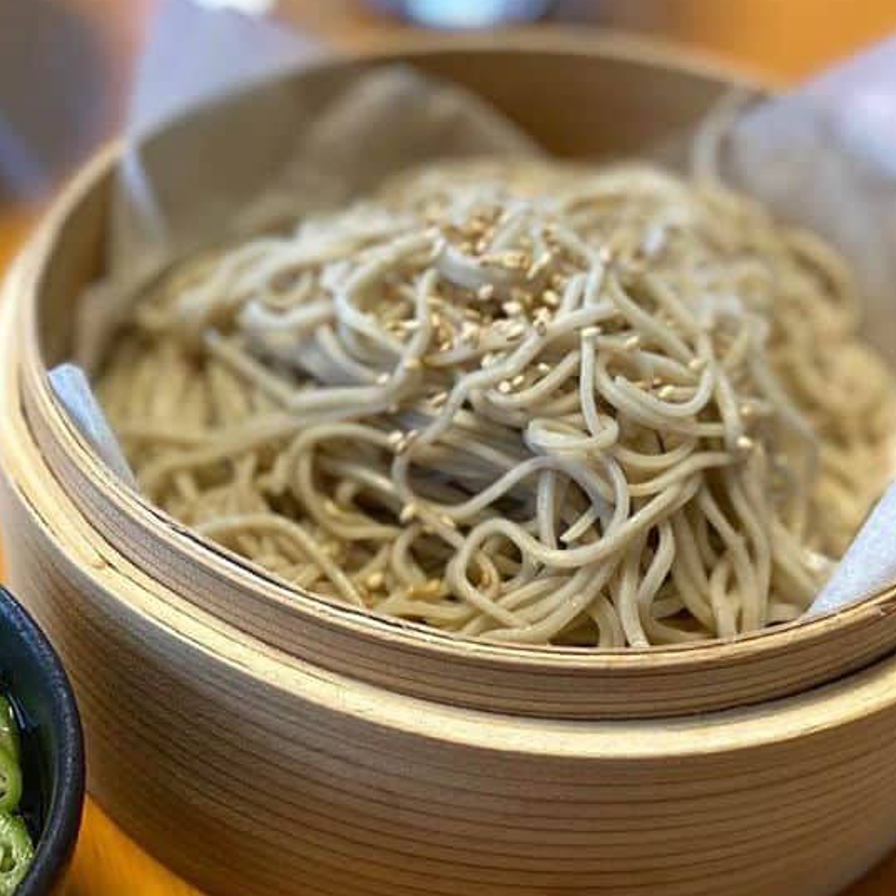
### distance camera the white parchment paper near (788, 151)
21.1 inches

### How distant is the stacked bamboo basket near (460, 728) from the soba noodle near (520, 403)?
2.8 inches

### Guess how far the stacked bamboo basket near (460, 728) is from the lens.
16.3 inches

